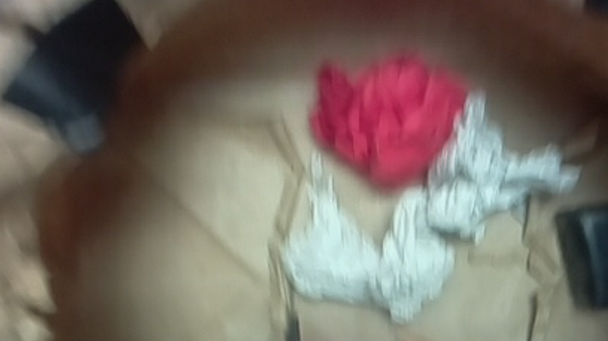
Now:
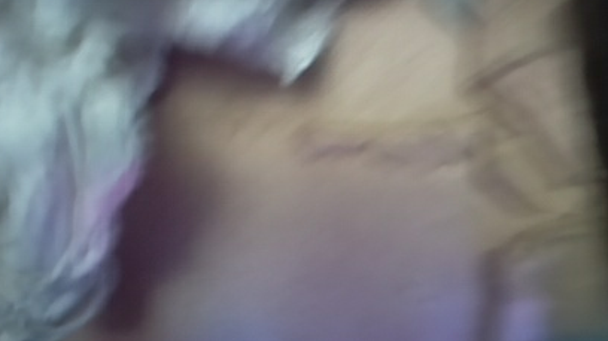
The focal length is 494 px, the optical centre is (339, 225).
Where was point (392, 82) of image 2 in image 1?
[499, 236]
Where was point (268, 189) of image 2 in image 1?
[456, 273]
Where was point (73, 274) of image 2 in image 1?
[427, 297]
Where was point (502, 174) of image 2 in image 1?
[538, 268]
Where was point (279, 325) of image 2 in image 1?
[460, 322]
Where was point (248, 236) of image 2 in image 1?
[449, 289]
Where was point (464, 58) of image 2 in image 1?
[523, 227]
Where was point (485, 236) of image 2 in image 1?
[532, 290]
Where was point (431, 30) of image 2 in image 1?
[512, 217]
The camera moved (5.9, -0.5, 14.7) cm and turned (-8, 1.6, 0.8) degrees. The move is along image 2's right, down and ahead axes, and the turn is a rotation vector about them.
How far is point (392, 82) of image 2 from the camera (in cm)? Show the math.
In image 1: (499, 236)
Lens distortion: small
With the camera's turn undone = (499, 236) rotated by (8, -1.6, -0.8) degrees = (485, 165)
Disparity in x = 485 - 392 = 93 px
Pixels from centre = 485 - 339 = 146 px
Depth = (focal length * move right - pixels from centre * move ahead) / disparity = (494 * 5.9 - 146 * 14.7) / 93 = (2914.6 - 2146.2) / 93 = 768.4 / 93 = 8.3 cm
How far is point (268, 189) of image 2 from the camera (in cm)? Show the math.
In image 1: (456, 273)
Lens distortion: small
With the camera's turn undone = (456, 273) rotated by (8, -1.6, -0.8) degrees = (441, 202)
Disparity in x = 441 - 268 = 173 px
Pixels from centre = 441 - 339 = 102 px
Depth = (focal length * move right - pixels from centre * move ahead) / disparity = (494 * 5.9 - 102 * 14.7) / 173 = (2914.6 - 1499.4) / 173 = 1415.2 / 173 = 8.2 cm
